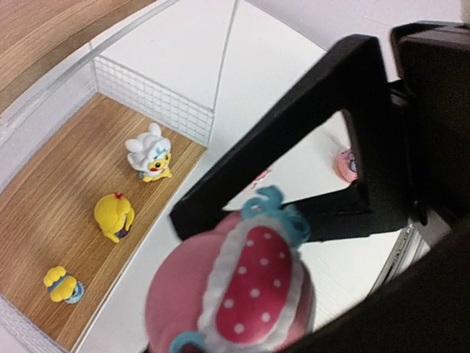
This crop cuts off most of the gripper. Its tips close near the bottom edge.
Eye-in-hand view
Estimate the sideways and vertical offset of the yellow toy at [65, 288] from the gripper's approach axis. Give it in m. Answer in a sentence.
It's 0.158 m left and 0.075 m down in the gripper's frame.

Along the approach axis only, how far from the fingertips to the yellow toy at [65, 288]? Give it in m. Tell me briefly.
About 0.101 m, forward only.

